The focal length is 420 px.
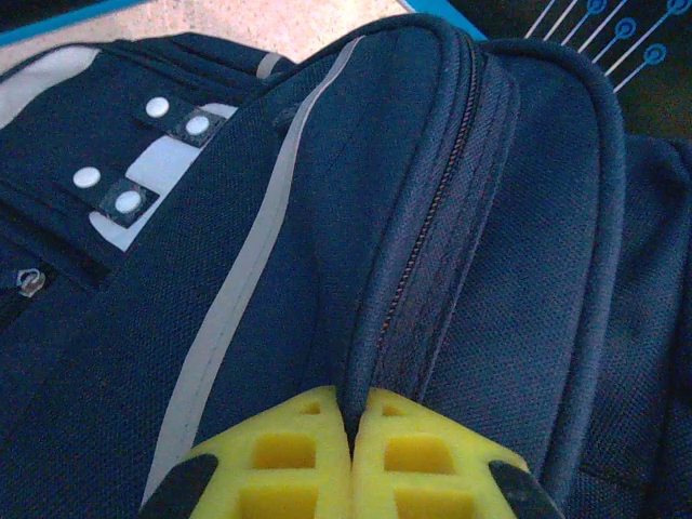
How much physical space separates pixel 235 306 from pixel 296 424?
0.051 m

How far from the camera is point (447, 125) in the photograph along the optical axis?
86mm

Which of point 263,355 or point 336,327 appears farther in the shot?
point 263,355

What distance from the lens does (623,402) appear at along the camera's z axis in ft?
0.368

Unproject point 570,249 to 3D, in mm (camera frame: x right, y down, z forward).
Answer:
(49, -2, 92)

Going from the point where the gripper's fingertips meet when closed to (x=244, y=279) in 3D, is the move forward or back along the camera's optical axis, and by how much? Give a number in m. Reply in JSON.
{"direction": "forward", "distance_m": 0.026}

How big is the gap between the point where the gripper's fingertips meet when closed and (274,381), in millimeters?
23

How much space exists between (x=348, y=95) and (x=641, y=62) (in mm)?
435

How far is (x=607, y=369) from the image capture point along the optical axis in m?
0.114

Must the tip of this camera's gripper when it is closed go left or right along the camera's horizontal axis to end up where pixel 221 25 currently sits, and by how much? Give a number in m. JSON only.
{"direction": "left", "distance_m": 0.122}

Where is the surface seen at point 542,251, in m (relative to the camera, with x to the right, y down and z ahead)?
(0.044, -0.002, 0.093)

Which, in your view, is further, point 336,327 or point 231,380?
point 231,380

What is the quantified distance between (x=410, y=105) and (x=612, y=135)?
0.160 feet

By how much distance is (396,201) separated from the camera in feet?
0.268

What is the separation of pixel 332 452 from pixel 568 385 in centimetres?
5.1

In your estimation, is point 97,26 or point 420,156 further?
point 97,26

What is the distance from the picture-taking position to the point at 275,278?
4.54 inches

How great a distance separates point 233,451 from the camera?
2.57 inches

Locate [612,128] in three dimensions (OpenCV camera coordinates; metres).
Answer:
(0.063, -0.031, 0.098)

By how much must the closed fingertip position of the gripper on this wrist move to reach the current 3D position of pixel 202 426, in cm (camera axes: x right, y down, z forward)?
(-3.8, 0.9, 1.4)

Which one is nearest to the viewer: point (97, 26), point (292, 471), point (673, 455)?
point (292, 471)

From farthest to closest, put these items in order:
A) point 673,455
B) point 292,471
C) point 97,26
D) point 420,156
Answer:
point 97,26
point 673,455
point 420,156
point 292,471

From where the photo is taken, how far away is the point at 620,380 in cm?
11.3

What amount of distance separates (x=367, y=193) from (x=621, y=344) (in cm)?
8.4

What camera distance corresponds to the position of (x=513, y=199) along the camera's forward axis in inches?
3.92

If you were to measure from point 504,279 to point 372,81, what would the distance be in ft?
0.195

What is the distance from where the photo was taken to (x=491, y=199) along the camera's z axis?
93 mm
